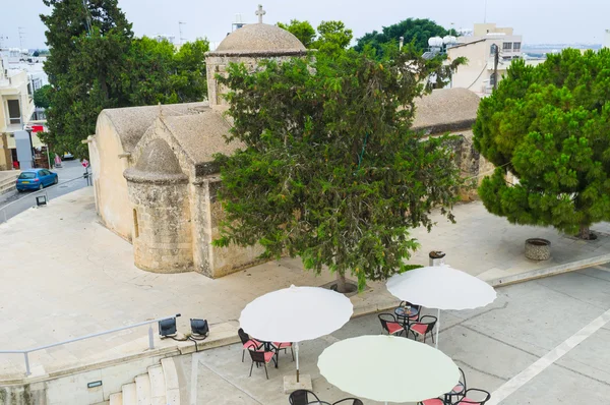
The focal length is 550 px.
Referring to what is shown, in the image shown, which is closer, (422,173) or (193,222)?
(422,173)

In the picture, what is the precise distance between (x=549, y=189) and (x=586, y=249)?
430cm

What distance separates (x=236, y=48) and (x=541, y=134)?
9785mm

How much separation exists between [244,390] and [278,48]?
1137 centimetres

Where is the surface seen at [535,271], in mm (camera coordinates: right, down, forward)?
(6752, 2012, 16125)

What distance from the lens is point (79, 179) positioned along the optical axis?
33.7 m

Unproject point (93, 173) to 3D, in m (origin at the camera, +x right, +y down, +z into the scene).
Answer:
(-8.82, -1.21, 22.88)

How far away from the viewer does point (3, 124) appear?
36.6 meters

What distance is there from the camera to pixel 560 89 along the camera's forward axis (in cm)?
1595

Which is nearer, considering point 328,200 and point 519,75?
point 328,200

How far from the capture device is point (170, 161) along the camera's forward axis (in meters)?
16.3

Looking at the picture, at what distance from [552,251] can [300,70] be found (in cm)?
1059

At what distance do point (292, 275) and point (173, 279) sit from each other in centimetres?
349

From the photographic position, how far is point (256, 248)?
16.9 m

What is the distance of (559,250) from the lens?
704 inches

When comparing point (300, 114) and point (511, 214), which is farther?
point (511, 214)

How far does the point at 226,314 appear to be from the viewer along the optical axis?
13.7m

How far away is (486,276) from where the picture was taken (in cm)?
1573

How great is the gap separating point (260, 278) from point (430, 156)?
247 inches

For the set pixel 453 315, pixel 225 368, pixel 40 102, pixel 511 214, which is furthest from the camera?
pixel 40 102

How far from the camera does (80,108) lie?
958 inches

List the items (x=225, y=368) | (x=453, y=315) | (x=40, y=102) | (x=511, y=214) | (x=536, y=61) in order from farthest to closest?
(x=40, y=102) → (x=536, y=61) → (x=511, y=214) → (x=453, y=315) → (x=225, y=368)

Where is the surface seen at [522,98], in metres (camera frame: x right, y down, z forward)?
(6.54, -3.14, 16.56)
